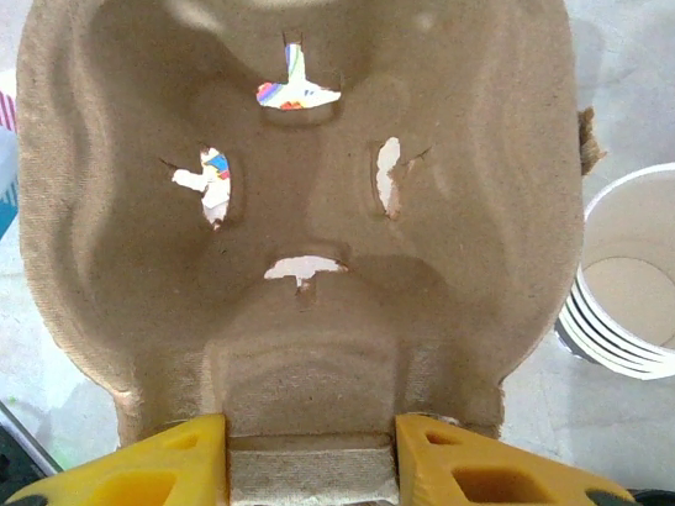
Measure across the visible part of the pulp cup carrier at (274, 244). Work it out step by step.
Real size ≈ 10.3 cm
Edge pixels: (21, 244), (580, 244)
Size in the image = 580 - 21 = 559 px
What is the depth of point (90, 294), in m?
0.092
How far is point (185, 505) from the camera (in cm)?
6.2
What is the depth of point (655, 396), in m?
0.342
